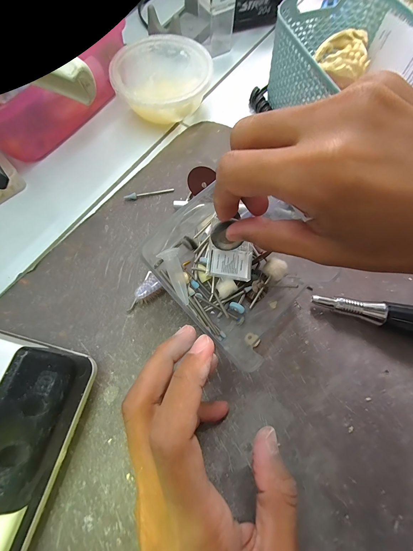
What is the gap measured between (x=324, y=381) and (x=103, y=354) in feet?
0.56

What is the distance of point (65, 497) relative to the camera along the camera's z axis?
16.5 centimetres

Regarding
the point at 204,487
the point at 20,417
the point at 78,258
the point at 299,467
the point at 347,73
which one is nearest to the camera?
the point at 204,487

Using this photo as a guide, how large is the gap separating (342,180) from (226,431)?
0.570ft

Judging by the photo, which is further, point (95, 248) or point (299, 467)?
point (95, 248)

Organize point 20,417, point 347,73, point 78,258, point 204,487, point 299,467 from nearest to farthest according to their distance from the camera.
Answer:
point 204,487
point 20,417
point 299,467
point 78,258
point 347,73

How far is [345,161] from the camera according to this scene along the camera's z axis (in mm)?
88

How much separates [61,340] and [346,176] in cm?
21.4

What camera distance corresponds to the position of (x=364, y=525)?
0.16 m

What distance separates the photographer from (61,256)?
0.23m

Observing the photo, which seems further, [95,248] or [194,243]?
[95,248]

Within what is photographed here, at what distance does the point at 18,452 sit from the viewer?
127 mm

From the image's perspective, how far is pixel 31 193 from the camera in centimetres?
26.0

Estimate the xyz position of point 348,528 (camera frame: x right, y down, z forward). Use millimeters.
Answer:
(91, 161, 162)

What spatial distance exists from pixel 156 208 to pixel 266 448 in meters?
0.21

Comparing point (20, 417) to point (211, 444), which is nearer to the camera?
point (20, 417)

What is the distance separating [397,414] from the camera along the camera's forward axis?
7.33 inches

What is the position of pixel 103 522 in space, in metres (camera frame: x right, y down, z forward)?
(-0.066, 0.157, 0.161)

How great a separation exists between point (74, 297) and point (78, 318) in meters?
0.02

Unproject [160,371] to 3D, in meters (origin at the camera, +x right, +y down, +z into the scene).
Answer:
(-0.024, 0.050, 0.132)

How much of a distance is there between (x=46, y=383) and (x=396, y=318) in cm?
23.8

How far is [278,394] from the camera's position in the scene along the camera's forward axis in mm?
190

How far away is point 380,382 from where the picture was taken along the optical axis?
19.4cm
